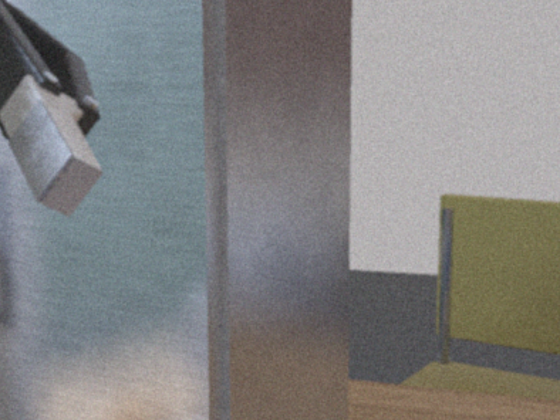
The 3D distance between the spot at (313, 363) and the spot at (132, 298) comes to 15.1 cm.
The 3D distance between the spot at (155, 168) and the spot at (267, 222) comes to 8.3 cm.
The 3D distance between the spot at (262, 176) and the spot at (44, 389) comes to 22.0 cm.
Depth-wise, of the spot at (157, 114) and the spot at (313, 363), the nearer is the spot at (157, 114).
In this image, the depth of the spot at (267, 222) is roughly 61.6 cm.
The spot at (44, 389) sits 66.2 cm from the camera.
